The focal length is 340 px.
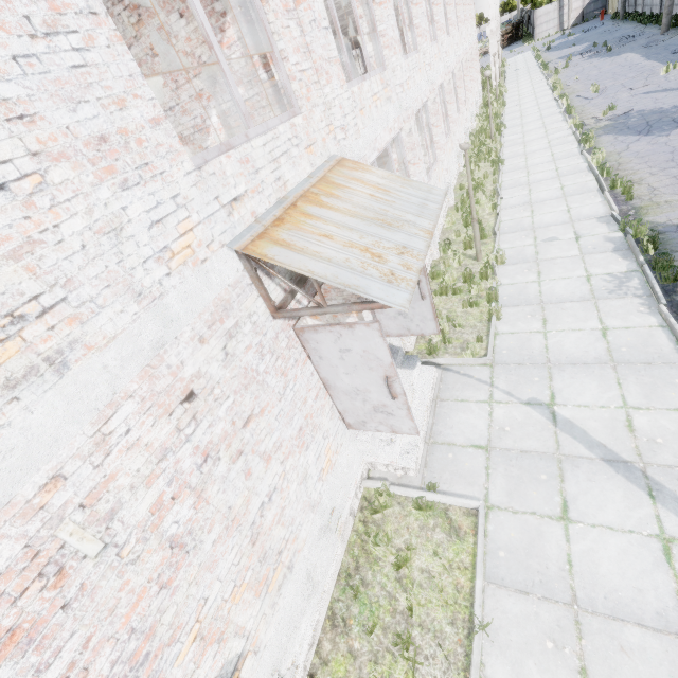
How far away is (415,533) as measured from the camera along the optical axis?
517 centimetres

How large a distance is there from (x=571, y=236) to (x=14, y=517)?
12106 millimetres

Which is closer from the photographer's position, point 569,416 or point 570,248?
point 569,416

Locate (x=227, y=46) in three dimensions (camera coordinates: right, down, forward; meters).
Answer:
(-1.67, -4.37, 5.06)

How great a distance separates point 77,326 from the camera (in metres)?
2.27

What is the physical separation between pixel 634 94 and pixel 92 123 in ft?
80.9

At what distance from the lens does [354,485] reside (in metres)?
5.71

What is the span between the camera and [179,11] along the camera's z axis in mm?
4969

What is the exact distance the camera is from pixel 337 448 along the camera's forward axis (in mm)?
5258

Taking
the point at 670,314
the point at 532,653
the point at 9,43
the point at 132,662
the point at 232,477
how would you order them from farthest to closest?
the point at 670,314, the point at 532,653, the point at 232,477, the point at 132,662, the point at 9,43

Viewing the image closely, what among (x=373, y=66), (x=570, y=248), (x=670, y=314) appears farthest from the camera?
(x=570, y=248)

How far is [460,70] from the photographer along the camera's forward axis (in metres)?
18.3

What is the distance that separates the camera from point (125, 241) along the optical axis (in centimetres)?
257

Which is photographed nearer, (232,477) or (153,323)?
(153,323)

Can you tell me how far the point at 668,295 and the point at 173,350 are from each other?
29.9 feet

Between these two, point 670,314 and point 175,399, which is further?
point 670,314

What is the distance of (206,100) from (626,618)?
9.15 metres

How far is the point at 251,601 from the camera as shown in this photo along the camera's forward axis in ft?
11.6

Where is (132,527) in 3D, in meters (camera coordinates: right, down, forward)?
(-1.54, 1.40, 2.53)

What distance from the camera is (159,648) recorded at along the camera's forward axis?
2666 mm

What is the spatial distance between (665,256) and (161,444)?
10083 mm

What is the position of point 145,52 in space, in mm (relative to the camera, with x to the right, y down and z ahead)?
(-3146, -4662, 5516)

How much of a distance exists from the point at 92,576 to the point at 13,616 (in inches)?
15.9
